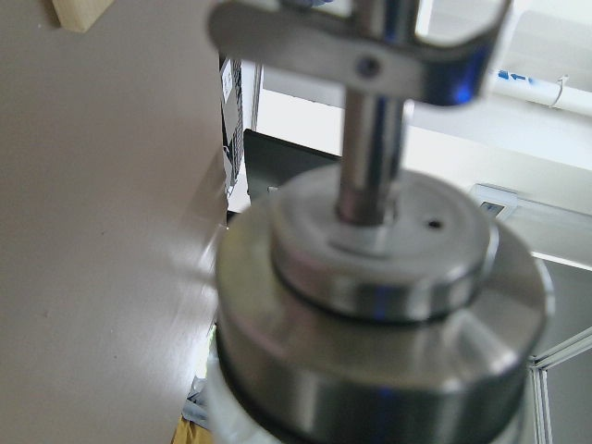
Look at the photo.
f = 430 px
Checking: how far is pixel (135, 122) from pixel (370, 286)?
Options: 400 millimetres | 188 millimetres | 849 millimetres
400 millimetres
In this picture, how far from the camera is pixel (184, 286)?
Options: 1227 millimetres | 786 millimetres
786 millimetres
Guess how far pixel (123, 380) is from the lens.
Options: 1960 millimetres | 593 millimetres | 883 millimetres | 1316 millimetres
593 millimetres
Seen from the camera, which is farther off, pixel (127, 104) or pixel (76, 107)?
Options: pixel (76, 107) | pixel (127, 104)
pixel (127, 104)
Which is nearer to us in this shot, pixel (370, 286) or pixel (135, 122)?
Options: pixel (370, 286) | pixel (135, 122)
pixel (370, 286)
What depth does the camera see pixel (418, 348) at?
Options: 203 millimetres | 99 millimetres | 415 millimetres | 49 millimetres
99 millimetres
